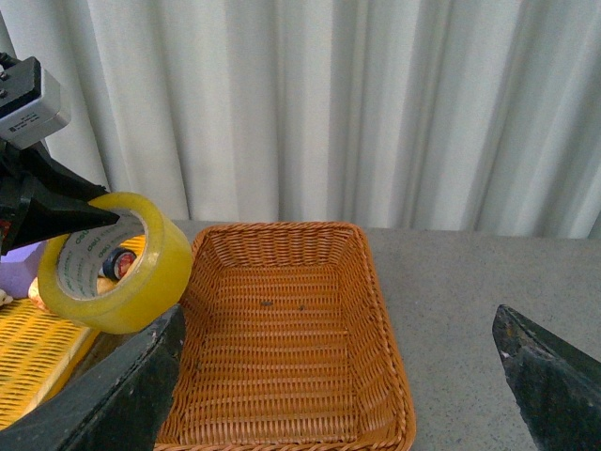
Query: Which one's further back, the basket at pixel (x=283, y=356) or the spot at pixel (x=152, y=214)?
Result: the basket at pixel (x=283, y=356)
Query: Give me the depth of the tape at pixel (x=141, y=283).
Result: 27.6 cm
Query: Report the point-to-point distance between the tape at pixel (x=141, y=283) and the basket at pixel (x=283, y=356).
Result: 20.1 cm
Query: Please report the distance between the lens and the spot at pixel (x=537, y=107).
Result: 59.5 cm
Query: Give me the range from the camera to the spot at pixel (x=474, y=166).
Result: 62.7 cm
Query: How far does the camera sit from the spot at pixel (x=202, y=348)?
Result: 42.7 cm
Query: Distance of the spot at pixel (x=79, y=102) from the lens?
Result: 61.1 cm
